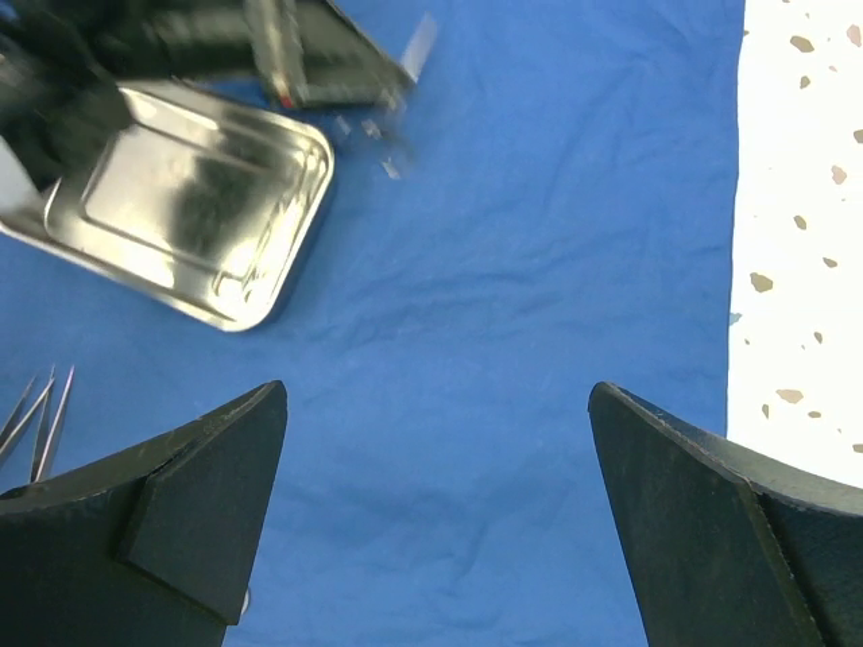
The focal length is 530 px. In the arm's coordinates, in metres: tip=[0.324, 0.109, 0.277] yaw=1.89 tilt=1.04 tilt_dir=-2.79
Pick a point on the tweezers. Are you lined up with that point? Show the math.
Tweezers: pixel (49, 432)
Where the gripper would land, going straight down: (459, 411)
Gap right in the image ≈ -0.325 m
Gap up in the image ≈ -0.016 m
Image right, in the arm's axes = (cos(yaw), sin(yaw)) = (cos(1.89), sin(1.89)) = (-0.314, 0.949)
Image up, in the arm's axes = (-sin(yaw), cos(yaw)) = (-0.949, -0.314)
Move = gap right · image right + gap up · image up = -0.325 · (-0.314, 0.949) + (-0.016) · (-0.949, -0.314) = (0.117, -0.303) m
Goal = tip + move = (0.324, 0.109) + (0.117, -0.303) = (0.441, -0.194) m
Distance to move = √(0.117² + (-0.303)²) = 0.325 m
Lined up (within 0.02 m)? 0.325 ≥ 0.02, so no
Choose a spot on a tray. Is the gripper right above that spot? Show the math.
Tray: pixel (196, 208)
Where the gripper would land, going straight down: (459, 411)
Gap right in the image ≈ -0.215 m
Gap up in the image ≈ 0.165 m
Image right, in the arm's axes = (cos(yaw), sin(yaw)) = (cos(1.89), sin(1.89)) = (-0.314, 0.949)
Image up, in the arm's axes = (-sin(yaw), cos(yaw)) = (-0.949, -0.314)
Move = gap right · image right + gap up · image up = -0.215 · (-0.314, 0.949) + 0.165 · (-0.949, -0.314) = (-0.089, -0.256) m
Goal = tip + move = (0.324, 0.109) + (-0.089, -0.256) = (0.235, -0.147) m
Distance to move = √((-0.089)² + (-0.256)²) = 0.271 m
Lined up (within 0.02 m)? 0.271 ≥ 0.02, so no
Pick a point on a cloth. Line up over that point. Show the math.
Cloth: pixel (546, 256)
Where the gripper would land, going straight down: (459, 411)
Gap right in the image ≈ 0.069 m
Gap up in the image ≈ 0.119 m
Image right, in the arm's axes = (cos(yaw), sin(yaw)) = (cos(1.89), sin(1.89)) = (-0.314, 0.949)
Image up, in the arm's axes = (-sin(yaw), cos(yaw)) = (-0.949, -0.314)
Move = gap right · image right + gap up · image up = 0.069 · (-0.314, 0.949) + 0.119 · (-0.949, -0.314) = (-0.135, 0.028) m
Goal = tip + move = (0.324, 0.109) + (-0.135, 0.028) = (0.189, 0.137) m
Distance to move = √((-0.135)² + 0.028²) = 0.138 m
Lined up before the move (within 0.02 m)? 0.138 ≥ 0.02, so no
